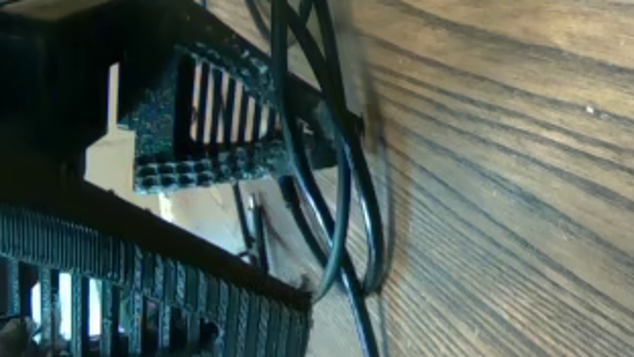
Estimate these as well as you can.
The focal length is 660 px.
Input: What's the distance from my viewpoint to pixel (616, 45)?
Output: Approximately 9.7 cm.
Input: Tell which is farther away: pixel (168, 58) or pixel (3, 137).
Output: I'd go with pixel (168, 58).
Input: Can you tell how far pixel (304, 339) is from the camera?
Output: Roughly 11.9 cm.
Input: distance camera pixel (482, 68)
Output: Depth: 13.4 cm.
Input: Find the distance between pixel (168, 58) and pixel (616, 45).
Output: Around 14.5 cm, point to point.
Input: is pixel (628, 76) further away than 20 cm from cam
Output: no
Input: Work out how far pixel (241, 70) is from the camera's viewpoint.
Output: Around 20.2 cm.
